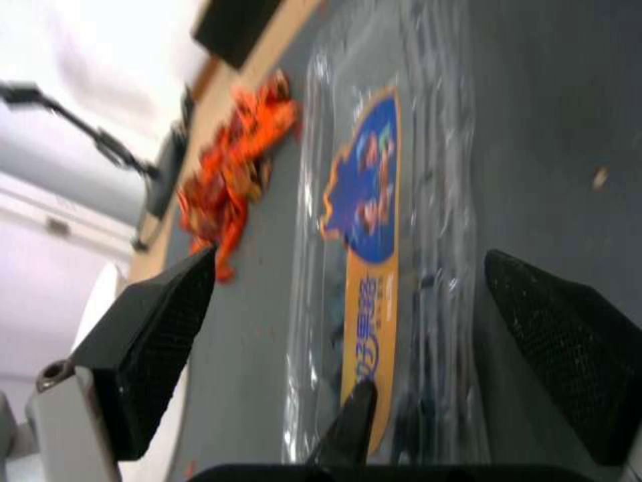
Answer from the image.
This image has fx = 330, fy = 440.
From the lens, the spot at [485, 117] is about 16 cm away.
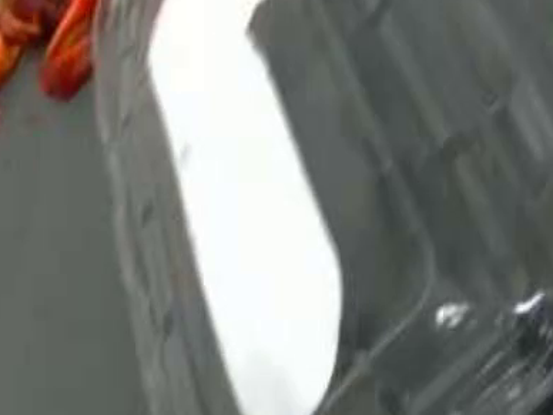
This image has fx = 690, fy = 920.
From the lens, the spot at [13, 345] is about 26 cm away.
